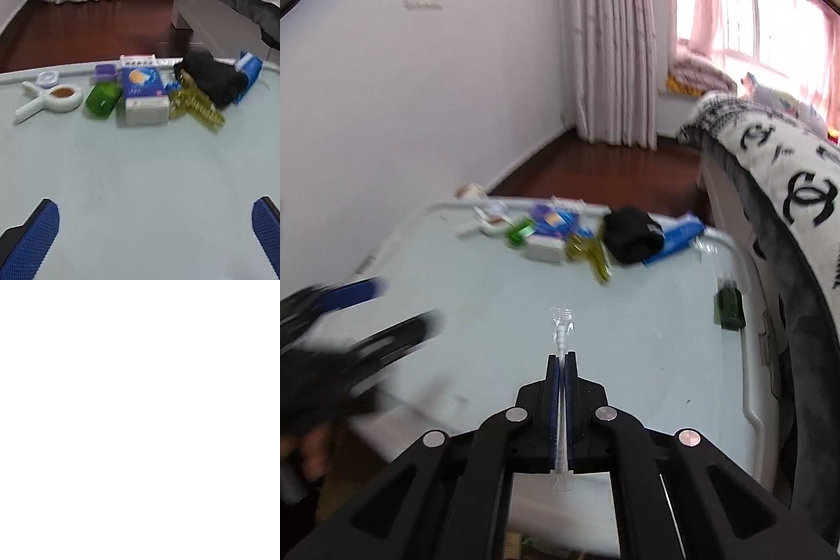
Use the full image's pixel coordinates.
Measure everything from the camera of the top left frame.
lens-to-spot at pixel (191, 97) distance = 0.326m.
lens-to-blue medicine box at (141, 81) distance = 0.324m.
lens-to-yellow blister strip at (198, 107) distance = 0.327m.
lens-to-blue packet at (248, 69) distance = 0.368m.
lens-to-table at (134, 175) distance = 0.266m.
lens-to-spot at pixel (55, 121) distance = 0.313m.
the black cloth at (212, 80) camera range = 0.330m.
